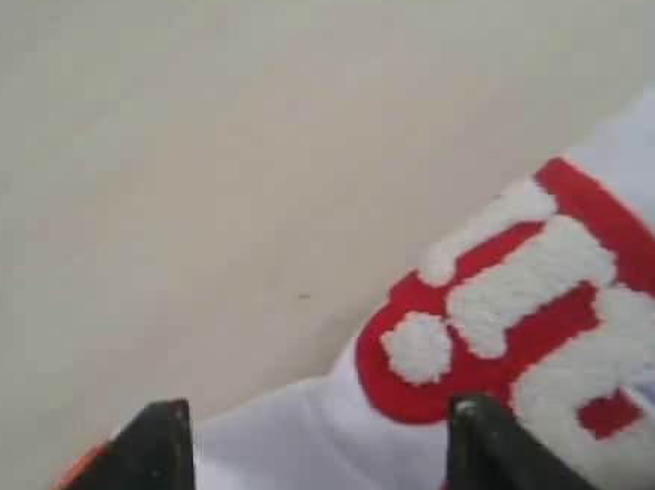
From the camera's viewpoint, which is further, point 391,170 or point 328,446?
point 391,170

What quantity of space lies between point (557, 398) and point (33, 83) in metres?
0.28

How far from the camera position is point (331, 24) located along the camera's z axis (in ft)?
1.01

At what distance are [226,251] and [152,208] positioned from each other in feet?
0.14

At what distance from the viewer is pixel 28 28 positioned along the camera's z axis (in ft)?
1.17

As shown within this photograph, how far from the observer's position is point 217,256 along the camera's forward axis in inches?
11.43

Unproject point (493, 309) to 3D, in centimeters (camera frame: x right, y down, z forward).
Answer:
(4.6, 1.8, 20.2)

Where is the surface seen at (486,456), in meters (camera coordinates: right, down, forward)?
(0.021, 0.027, 0.095)

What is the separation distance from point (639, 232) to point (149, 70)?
0.22m

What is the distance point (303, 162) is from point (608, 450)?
0.16 m

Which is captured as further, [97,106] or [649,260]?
[97,106]

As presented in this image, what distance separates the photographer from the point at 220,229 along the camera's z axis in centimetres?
29.4

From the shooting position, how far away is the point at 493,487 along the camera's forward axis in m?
0.09

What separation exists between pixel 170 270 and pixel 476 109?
13.6 centimetres

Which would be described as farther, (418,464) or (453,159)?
(453,159)

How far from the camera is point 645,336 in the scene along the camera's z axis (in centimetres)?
19.1

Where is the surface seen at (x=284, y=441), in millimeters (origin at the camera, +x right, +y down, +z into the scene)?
(-13, 59, 217)

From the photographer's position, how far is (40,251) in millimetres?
315

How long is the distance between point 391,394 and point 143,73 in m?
0.20

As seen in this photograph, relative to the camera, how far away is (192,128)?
0.31 metres

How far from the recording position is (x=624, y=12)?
0.27 m
